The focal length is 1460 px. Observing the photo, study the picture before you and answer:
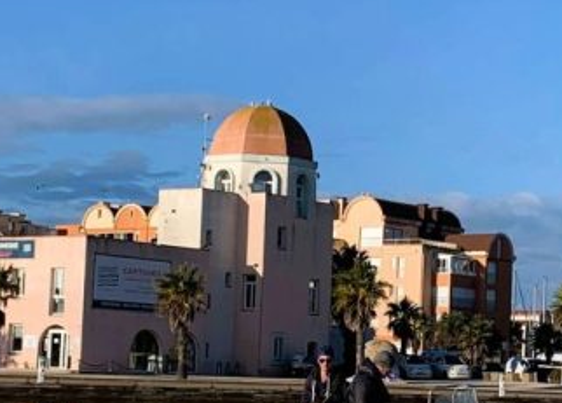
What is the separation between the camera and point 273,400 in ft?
217

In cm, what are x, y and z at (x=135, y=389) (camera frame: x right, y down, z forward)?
(-651, 845, 6552)

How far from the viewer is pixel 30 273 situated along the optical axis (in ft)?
265

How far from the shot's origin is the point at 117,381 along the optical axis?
70.3m

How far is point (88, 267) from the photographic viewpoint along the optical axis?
7900 cm

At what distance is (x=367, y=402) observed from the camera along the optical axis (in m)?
19.0

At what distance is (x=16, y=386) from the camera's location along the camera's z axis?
64.8 meters

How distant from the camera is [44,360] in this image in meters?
75.5

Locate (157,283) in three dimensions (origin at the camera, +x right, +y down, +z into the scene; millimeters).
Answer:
(-6692, 4503, 80206)

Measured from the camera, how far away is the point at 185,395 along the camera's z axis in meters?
65.5

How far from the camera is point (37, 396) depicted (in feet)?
205
